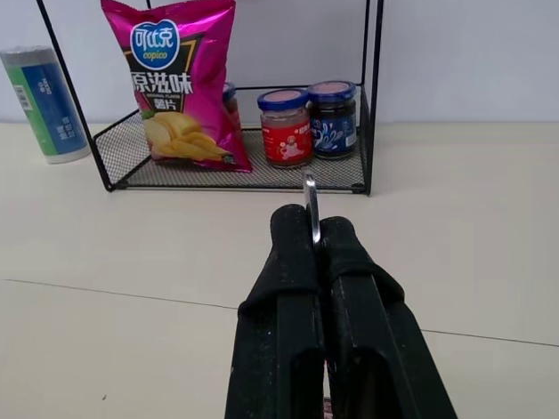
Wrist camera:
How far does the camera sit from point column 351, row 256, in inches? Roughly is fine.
3in

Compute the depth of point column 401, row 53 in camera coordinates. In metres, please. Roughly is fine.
0.50m

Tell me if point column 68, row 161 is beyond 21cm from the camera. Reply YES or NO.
YES

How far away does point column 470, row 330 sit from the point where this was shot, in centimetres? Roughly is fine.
21cm

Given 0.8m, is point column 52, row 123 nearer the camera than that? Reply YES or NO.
YES

